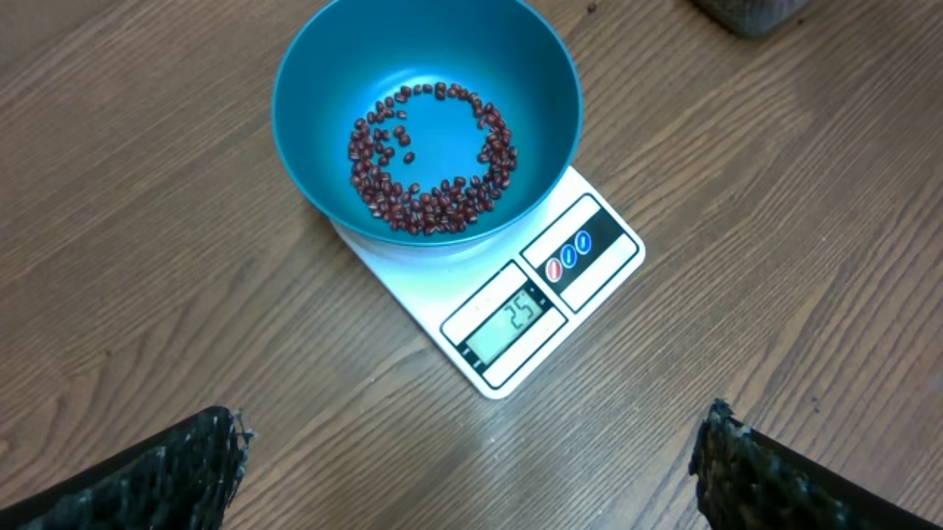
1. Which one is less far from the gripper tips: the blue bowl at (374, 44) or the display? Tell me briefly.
That's the display.
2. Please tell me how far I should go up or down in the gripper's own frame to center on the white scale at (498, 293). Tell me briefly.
Shift 3.2 inches down.
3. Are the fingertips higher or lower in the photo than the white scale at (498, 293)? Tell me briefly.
In the photo, the fingertips appear lower than the white scale at (498, 293).
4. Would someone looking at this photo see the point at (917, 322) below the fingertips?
No.
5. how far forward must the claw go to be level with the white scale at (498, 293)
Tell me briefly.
7.9 inches along the approach axis.
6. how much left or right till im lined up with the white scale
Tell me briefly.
0.7 inches right, approximately.
